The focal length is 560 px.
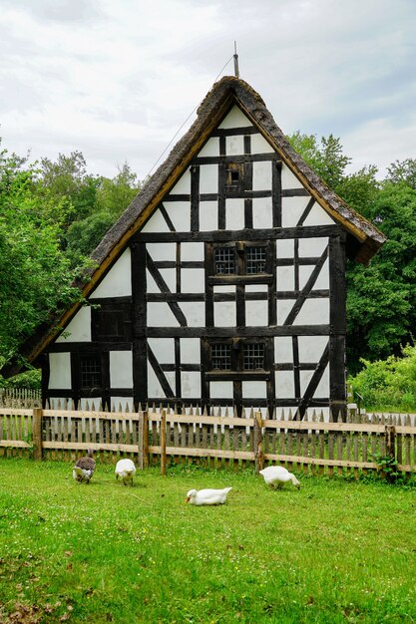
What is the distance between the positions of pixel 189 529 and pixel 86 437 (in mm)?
6633

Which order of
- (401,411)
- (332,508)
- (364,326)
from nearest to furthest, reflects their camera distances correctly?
(332,508) → (401,411) → (364,326)

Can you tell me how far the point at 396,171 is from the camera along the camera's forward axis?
49.5 metres

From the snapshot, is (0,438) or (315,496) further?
(0,438)

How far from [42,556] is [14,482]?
536 centimetres

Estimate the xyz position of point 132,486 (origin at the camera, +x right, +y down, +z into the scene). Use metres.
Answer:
(-1.56, 3.60, 11.50)

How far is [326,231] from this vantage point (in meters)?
15.4

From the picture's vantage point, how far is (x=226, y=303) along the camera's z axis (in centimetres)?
1593

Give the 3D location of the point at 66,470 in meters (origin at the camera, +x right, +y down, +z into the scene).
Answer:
(-3.31, 3.72, 13.06)

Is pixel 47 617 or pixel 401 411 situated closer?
pixel 47 617

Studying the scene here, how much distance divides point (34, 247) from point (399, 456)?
10.4m

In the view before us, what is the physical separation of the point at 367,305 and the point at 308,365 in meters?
24.2

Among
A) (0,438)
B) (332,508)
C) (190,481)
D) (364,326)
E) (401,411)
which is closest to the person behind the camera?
(332,508)

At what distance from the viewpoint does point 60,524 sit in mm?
7641

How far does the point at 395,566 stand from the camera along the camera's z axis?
6973 mm

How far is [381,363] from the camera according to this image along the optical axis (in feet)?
106

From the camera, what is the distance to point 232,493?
11.0 metres

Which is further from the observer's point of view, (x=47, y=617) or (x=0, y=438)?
(x=0, y=438)

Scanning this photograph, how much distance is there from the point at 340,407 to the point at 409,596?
9.26 metres

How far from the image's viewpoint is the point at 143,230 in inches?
637

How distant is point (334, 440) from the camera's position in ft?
44.4

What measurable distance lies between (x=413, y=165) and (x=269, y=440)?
41071 mm

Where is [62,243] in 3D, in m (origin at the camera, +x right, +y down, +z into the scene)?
(-11.98, -5.62, 46.00)
